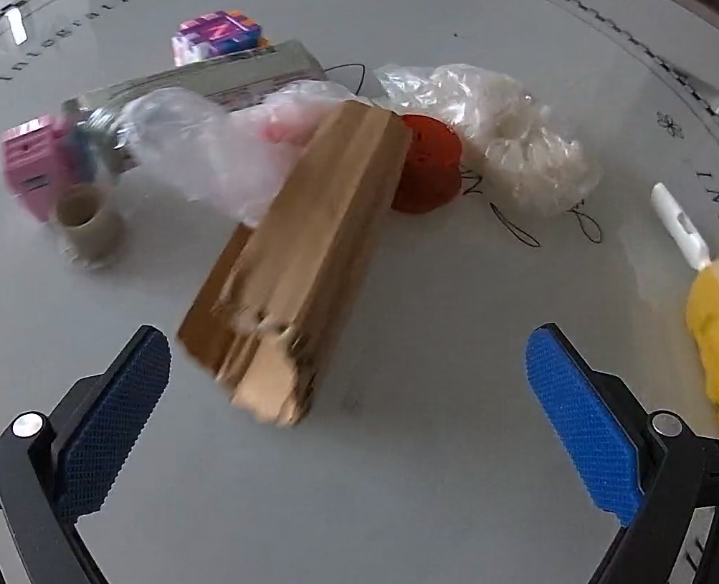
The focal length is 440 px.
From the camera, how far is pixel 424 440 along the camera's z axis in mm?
152

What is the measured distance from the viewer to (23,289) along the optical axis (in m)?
0.152

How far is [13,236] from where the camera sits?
0.530 feet

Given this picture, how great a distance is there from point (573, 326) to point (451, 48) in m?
0.216

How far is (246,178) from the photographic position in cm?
13.9

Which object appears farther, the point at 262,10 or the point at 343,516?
the point at 262,10

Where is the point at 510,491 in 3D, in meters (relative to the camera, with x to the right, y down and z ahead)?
(0.055, 0.076, 0.146)

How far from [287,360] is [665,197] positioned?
0.237 meters

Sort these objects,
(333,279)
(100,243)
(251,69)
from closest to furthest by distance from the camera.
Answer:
1. (333,279)
2. (100,243)
3. (251,69)

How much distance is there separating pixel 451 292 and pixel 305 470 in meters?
0.092

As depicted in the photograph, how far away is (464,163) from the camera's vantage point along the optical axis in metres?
0.195

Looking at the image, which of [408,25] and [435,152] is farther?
[408,25]

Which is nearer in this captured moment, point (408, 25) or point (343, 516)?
point (343, 516)

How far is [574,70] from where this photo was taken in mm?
295

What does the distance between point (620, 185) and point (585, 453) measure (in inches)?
8.42

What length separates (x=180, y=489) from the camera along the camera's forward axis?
0.432ft

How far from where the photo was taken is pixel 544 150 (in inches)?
7.20

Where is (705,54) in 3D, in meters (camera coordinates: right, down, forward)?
(0.992, -0.612, 0.825)

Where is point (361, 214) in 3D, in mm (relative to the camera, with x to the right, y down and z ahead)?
(1, -24, 134)

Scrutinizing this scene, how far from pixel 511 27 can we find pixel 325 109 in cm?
26.6

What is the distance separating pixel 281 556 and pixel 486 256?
14.8 centimetres

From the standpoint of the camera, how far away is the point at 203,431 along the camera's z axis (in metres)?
0.143

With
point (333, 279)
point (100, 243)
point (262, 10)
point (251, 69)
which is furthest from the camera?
point (262, 10)
